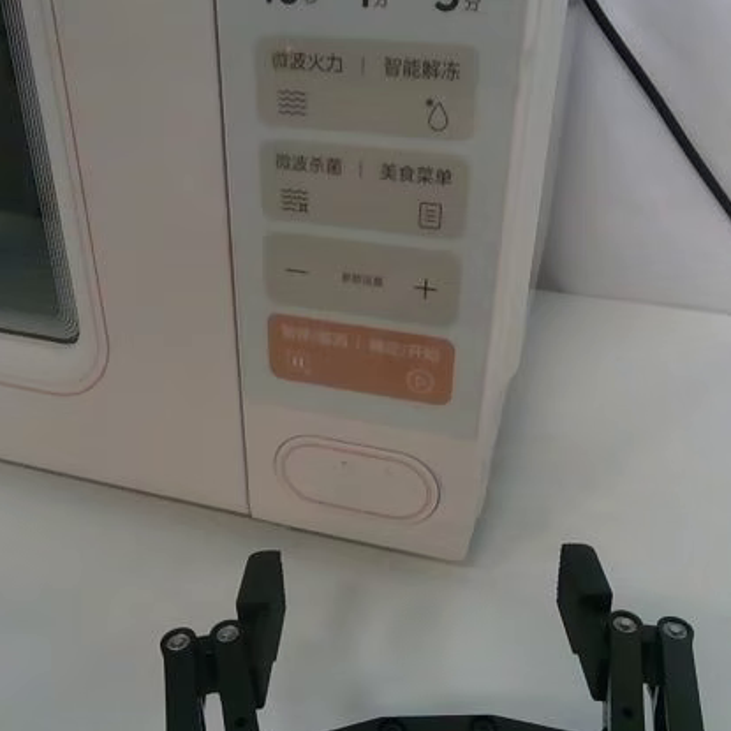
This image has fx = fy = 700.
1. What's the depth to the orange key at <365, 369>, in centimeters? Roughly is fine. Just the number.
21
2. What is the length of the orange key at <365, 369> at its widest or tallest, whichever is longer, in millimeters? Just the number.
58
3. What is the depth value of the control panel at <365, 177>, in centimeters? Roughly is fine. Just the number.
18
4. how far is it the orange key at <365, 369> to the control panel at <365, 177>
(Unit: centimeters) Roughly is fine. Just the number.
6
